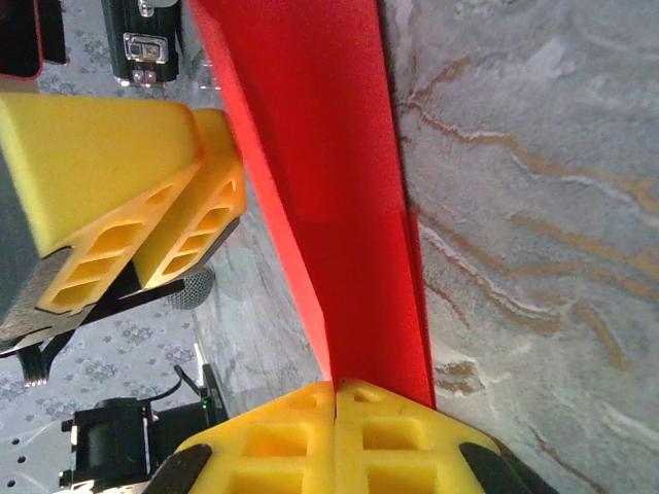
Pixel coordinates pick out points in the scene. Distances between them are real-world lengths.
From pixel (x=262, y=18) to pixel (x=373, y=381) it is 3.5 inches.
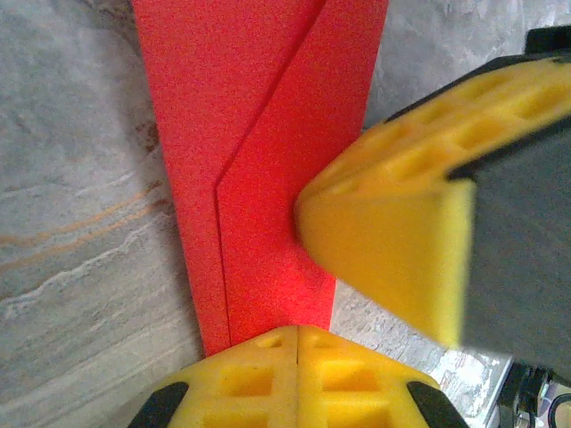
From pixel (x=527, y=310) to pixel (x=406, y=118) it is 2.0 inches.
